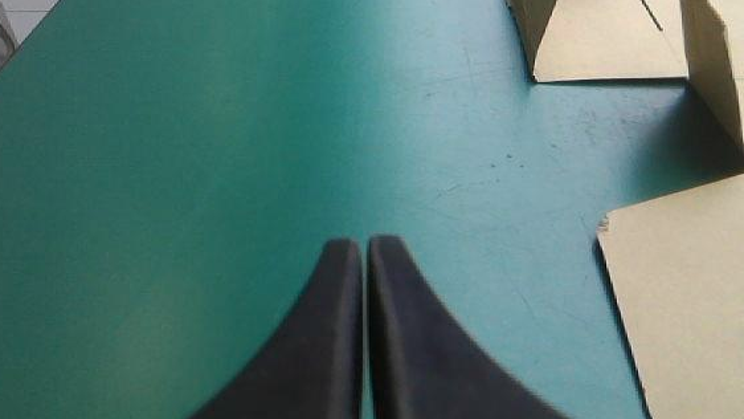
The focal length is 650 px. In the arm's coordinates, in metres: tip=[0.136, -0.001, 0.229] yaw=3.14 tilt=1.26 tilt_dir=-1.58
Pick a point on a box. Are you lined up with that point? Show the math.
Box: at (700, 306)
Spot straight below the gripper: below the picture
Offset right in the picture ≈ 0.160 m
Offset up in the picture ≈ 0.108 m
Picture right, in the arm's axes = (cos(yaw), sin(yaw)) = (cos(3.14), sin(3.14)) = (-1.000, 0.002)
Picture up, in the arm's axes = (-sin(yaw), cos(yaw)) = (-0.002, -1.000)
Move = offset right × picture right + offset up × picture up = 0.160 × (-1.000, 0.002) + 0.108 × (-0.002, -1.000) = (-0.160, -0.108) m
New position = tip + move = (0.136, -0.001) + (-0.160, -0.108) = (-0.024, -0.109) m
Distance to move = √((-0.160)² + (-0.108)²) = 0.193 m
Lined up (within 0.02 m)? 0.193 ≥ 0.02, so no
